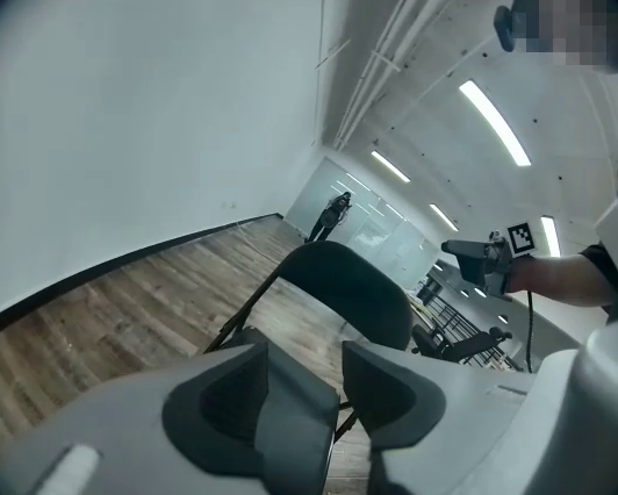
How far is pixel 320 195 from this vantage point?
483.5 cm

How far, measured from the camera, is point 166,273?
901 mm

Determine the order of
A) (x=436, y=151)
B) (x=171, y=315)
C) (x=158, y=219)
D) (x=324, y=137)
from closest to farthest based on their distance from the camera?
(x=171, y=315) → (x=158, y=219) → (x=436, y=151) → (x=324, y=137)

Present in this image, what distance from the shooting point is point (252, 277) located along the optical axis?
1551 mm

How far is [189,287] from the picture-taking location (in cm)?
94.9

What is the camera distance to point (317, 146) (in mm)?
4157

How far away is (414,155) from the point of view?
3771 millimetres

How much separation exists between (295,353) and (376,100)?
14.246 ft

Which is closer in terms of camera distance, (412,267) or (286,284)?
(286,284)

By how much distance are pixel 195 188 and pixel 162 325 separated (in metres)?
0.90

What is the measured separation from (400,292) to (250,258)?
162.6cm

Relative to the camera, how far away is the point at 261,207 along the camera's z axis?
3049 millimetres

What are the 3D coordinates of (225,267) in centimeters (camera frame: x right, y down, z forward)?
(-70.1, 16.7, 139.2)

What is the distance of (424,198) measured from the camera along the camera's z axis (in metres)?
4.58

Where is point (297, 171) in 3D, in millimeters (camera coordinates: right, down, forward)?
(-254, -1787, 3959)

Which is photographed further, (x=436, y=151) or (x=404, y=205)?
(x=404, y=205)

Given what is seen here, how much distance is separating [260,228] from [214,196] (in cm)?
163.0
